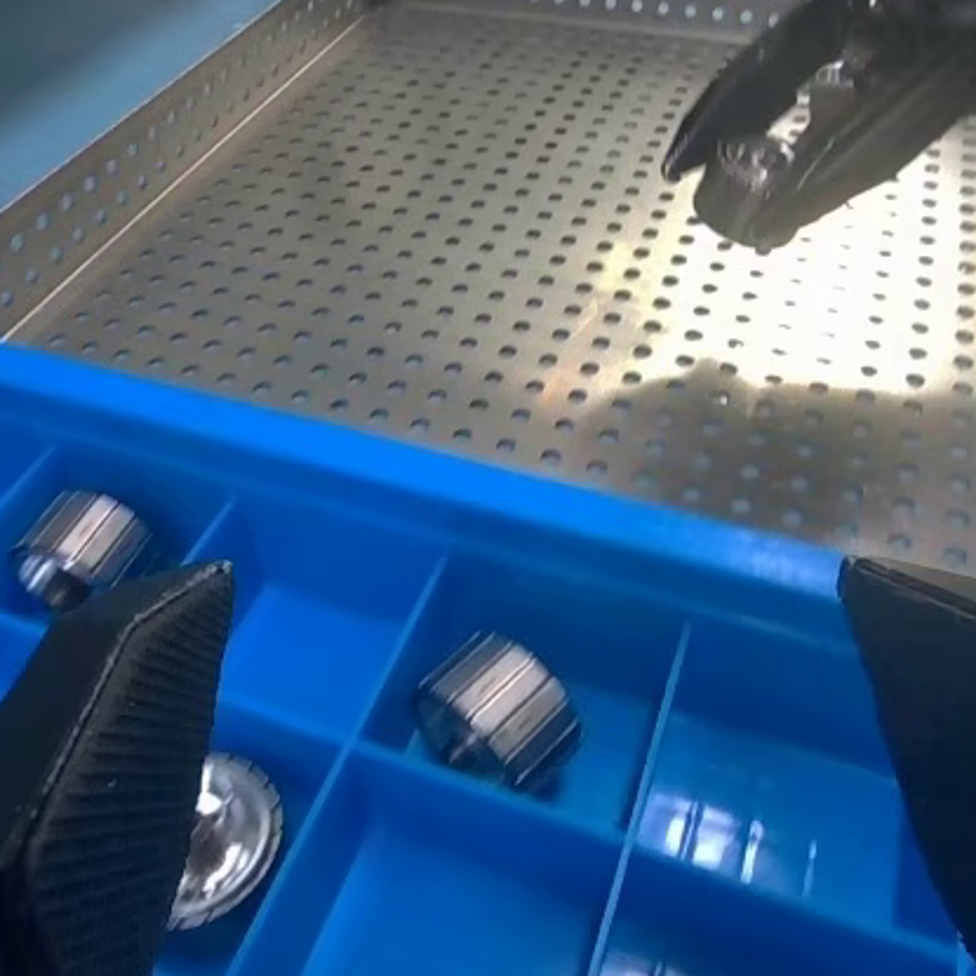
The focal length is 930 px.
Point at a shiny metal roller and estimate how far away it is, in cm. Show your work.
Location: (88, 542)
Opposite edges: (40, 602), (121, 504)
Span in pixels = √((121 − 40)² + (602 − 504)²) = 127 px
True span ≈ 3.3 cm
Distance from the camera = focal length × true span ÷ span in pixels = 930 × 3.3 ÷ 127 = 24.2 cm
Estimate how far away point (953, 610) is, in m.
0.082
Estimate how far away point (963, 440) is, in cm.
28.4
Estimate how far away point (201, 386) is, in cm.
33.4
